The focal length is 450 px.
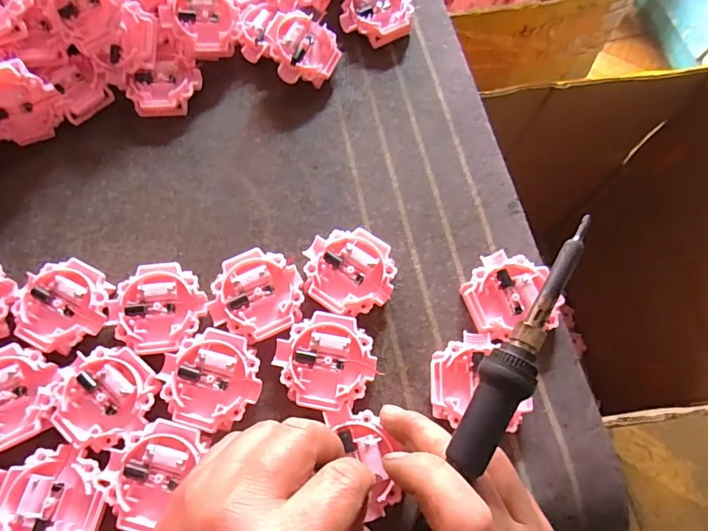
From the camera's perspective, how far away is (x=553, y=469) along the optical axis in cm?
24.2

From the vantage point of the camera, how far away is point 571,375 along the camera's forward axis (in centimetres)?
26.3

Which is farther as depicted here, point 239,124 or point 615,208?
point 615,208

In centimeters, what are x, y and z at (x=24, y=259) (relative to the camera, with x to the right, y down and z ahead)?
(-20.7, -0.4, 27.2)

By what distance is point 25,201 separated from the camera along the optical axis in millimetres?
289

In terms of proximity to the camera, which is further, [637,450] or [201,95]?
[637,450]

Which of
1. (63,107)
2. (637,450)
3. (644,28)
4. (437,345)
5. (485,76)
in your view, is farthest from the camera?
(644,28)

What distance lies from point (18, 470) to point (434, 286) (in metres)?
0.246

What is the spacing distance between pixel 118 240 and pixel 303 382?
0.497ft

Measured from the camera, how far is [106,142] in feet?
1.018

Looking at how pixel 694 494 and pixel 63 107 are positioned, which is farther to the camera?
pixel 694 494

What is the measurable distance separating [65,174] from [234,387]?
0.634 feet

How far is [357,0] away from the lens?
0.353 meters

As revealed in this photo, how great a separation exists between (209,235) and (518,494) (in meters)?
0.220

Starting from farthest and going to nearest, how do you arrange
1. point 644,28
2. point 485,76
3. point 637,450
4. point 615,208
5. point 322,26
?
1. point 644,28
2. point 637,450
3. point 615,208
4. point 485,76
5. point 322,26

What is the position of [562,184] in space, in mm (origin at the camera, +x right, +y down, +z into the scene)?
(376, -146, 851)

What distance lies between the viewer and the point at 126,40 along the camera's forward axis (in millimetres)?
308

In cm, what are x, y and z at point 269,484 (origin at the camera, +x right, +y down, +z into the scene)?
(-3.3, 8.4, 16.9)

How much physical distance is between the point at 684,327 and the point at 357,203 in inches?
24.65

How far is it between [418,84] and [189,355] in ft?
0.818

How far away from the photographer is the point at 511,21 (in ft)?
2.086

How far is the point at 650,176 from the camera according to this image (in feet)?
2.334

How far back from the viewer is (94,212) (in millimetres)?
286
